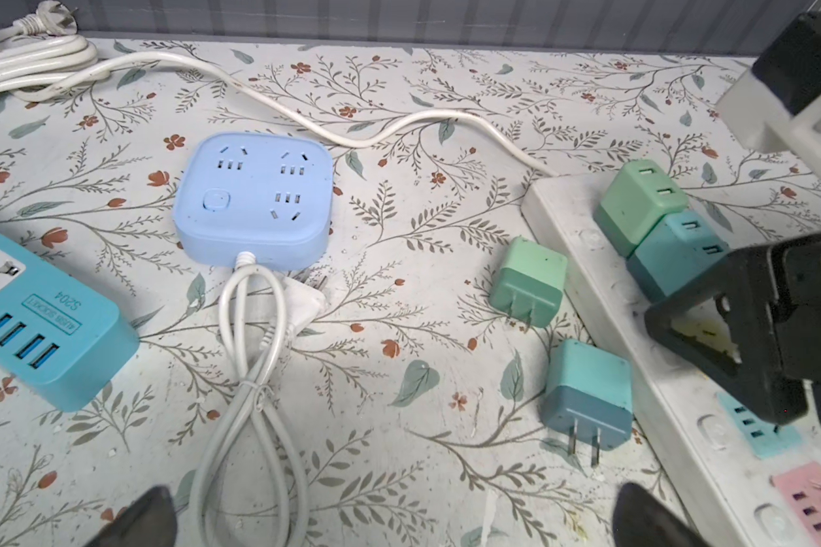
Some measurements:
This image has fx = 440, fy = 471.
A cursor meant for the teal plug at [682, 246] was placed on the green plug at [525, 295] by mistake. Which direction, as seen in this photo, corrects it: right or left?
right
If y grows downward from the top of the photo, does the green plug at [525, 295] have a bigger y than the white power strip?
no
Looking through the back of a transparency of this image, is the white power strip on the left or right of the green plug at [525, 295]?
left
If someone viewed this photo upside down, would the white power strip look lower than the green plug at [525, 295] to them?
no
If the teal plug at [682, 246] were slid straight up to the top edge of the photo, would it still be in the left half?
no
